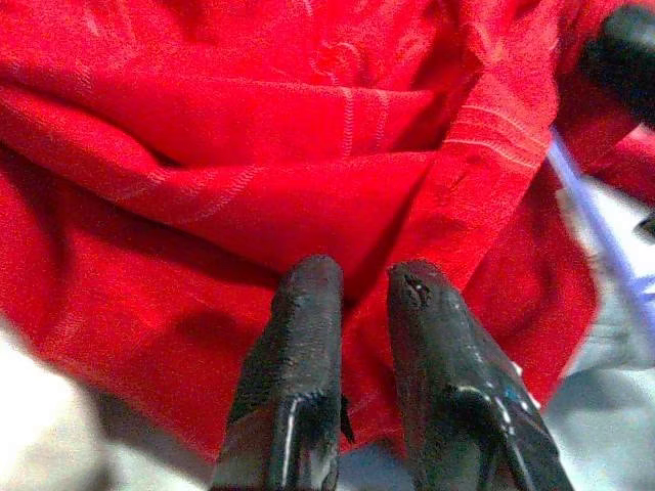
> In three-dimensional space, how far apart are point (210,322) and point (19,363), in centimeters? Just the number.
5.5
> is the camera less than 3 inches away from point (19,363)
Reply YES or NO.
NO
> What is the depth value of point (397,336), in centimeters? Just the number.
8.2
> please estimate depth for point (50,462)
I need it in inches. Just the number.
4.4
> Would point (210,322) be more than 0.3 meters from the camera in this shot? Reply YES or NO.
NO
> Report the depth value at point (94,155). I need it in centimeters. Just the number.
10.3
